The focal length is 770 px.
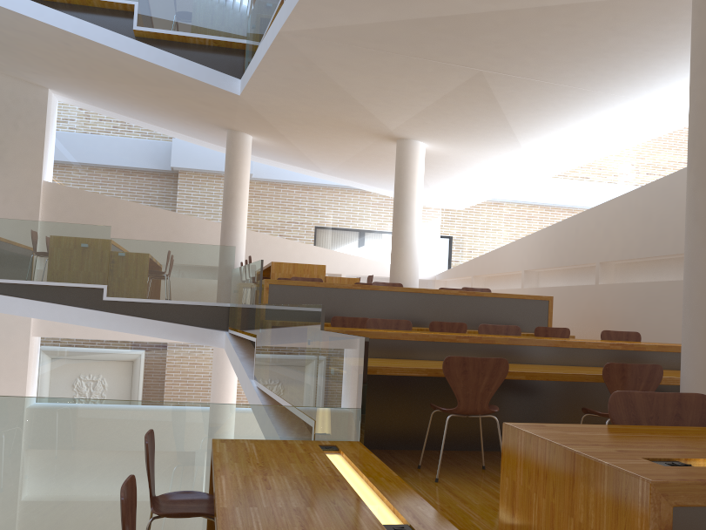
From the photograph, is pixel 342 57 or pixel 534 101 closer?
pixel 342 57

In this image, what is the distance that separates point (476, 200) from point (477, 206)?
0.43 feet

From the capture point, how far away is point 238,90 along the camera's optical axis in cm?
1054

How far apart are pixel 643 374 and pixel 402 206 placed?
6913 millimetres

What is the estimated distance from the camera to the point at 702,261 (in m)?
4.14

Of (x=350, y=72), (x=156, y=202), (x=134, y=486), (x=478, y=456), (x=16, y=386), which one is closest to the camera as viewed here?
(x=134, y=486)

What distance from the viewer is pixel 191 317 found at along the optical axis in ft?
34.5

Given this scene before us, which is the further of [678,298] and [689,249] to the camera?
[678,298]

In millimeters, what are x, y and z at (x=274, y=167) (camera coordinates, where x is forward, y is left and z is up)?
(15296, 1543, 1913)

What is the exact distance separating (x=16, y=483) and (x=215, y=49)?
26.3 feet

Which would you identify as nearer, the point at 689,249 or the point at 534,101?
the point at 689,249

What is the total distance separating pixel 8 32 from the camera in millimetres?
11163

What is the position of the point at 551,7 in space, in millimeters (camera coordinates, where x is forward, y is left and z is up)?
(6083, -1568, 2031)

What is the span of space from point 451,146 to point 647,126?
332 cm

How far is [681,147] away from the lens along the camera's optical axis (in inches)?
307

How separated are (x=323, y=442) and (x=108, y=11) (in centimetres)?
847

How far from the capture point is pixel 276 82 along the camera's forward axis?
370 inches

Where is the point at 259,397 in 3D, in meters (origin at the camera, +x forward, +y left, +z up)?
(7.25, 0.87, -1.24)

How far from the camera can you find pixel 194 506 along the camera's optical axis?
3.47 metres

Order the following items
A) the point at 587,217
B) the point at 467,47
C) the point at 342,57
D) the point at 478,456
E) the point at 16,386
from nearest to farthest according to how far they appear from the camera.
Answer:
the point at 478,456
the point at 467,47
the point at 342,57
the point at 587,217
the point at 16,386

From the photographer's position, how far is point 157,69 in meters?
10.6

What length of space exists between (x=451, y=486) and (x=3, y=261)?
767 centimetres

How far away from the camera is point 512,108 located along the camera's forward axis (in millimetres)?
8817
